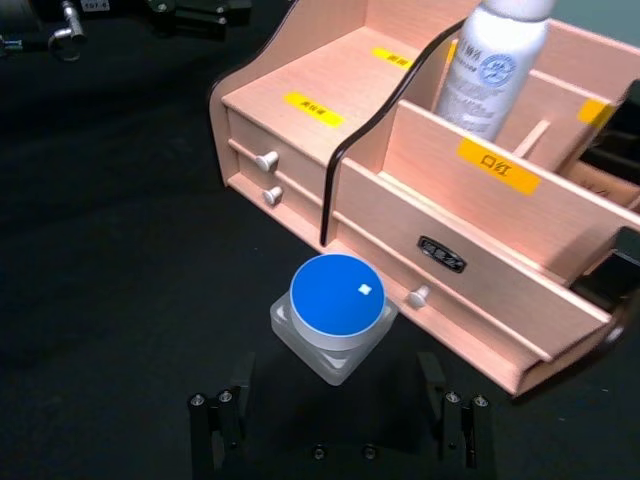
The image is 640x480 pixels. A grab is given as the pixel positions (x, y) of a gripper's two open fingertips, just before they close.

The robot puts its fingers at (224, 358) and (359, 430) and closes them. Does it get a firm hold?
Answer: No

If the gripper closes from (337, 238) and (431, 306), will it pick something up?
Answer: No

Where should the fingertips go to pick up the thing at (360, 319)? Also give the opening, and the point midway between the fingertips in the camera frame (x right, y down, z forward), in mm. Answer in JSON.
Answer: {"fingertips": [[290, 277], [386, 358]], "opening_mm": 79, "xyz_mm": [11, 47, 243]}

